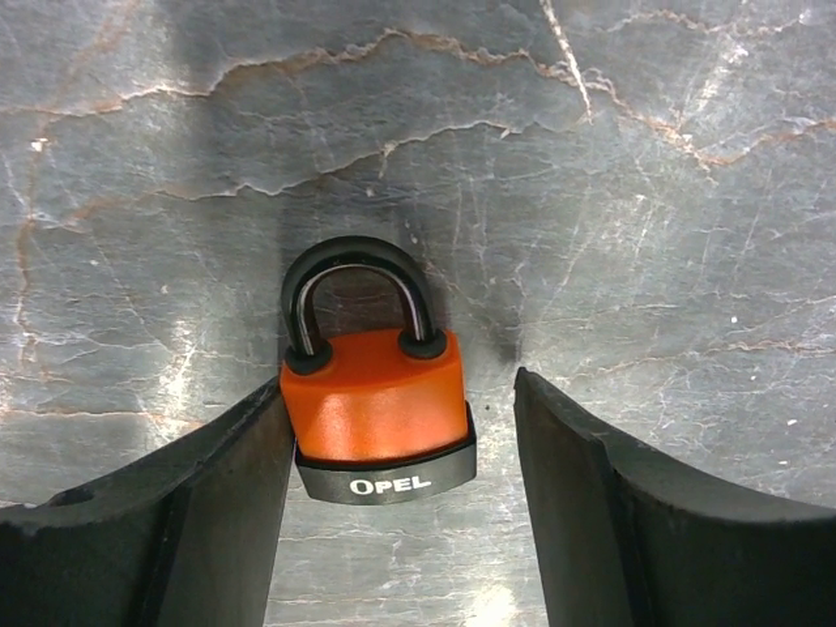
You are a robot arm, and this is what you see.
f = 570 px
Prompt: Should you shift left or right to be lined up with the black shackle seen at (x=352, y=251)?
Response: Left.

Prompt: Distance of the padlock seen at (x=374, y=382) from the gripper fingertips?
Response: 2.8 centimeters.

